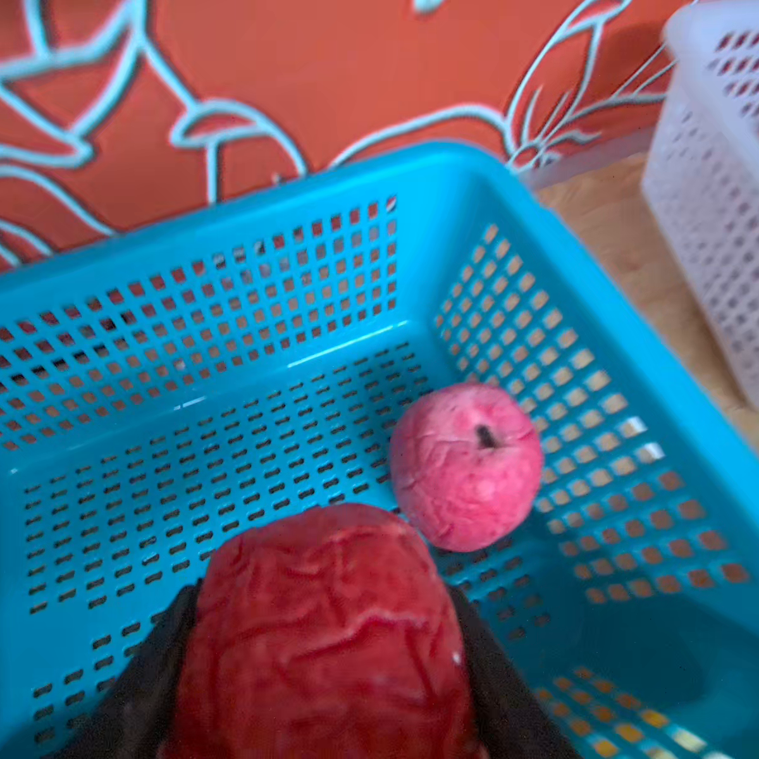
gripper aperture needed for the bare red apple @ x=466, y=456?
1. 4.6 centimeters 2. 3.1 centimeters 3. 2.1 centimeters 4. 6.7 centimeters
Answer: 4
